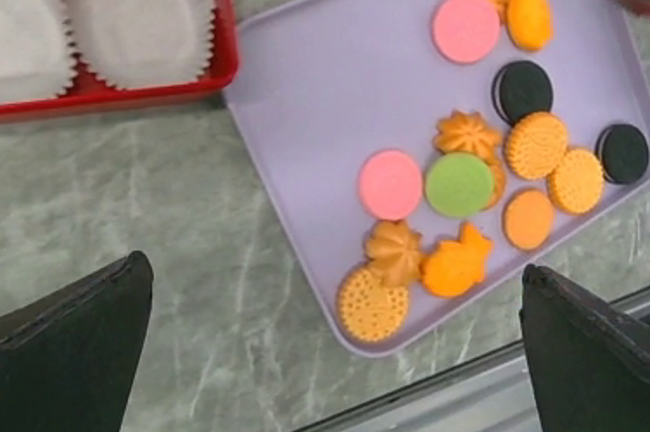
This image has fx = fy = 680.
(1) Which of the pink cookie located at column 469, row 23 or the small orange cookie located at column 538, row 139 leaves more empty space between itself and the bottom of the image?
Solution: the pink cookie
(2) To keep clear of the small orange cookie located at column 538, row 139, which way should the gripper head, right or left, from the camera's view?
Solution: left
